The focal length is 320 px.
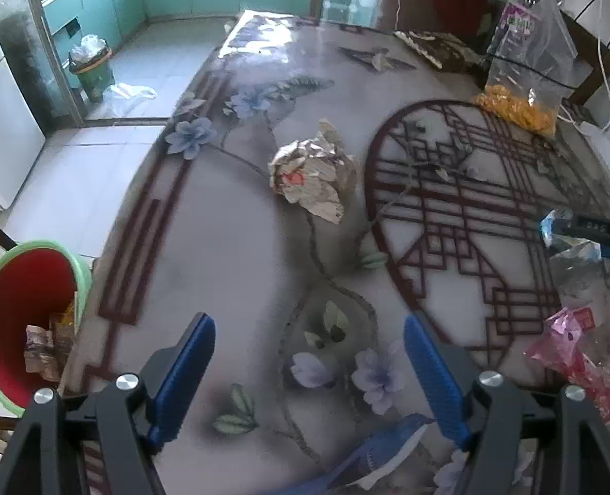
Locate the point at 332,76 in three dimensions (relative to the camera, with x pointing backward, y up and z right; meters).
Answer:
(-0.405, 0.243, 0.039)

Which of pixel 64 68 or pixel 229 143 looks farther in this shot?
pixel 64 68

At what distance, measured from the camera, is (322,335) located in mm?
240

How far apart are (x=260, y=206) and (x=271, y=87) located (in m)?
0.19

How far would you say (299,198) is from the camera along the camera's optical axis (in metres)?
0.28

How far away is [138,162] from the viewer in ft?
4.06

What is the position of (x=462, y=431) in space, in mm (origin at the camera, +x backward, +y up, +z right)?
(-64, -48, 40)

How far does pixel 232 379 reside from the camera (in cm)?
21.8

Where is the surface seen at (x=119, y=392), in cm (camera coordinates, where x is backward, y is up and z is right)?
(-6.7, -3.9, -4.9)

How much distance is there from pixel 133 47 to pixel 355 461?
260.9cm

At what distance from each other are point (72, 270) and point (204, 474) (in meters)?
0.28

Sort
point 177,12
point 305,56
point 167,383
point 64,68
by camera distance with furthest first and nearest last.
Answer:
point 177,12
point 64,68
point 305,56
point 167,383

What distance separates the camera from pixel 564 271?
0.813ft

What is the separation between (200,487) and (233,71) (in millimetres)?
479

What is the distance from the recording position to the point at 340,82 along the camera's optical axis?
0.40 metres

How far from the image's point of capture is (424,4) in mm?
760

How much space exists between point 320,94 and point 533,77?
34.7 cm

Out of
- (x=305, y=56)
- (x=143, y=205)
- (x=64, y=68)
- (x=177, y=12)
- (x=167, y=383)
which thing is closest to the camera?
(x=167, y=383)

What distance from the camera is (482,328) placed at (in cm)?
25.0

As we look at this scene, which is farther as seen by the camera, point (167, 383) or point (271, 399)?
point (271, 399)

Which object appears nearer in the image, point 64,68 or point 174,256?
point 174,256

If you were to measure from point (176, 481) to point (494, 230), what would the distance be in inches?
14.96

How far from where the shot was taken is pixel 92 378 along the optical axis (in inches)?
7.92
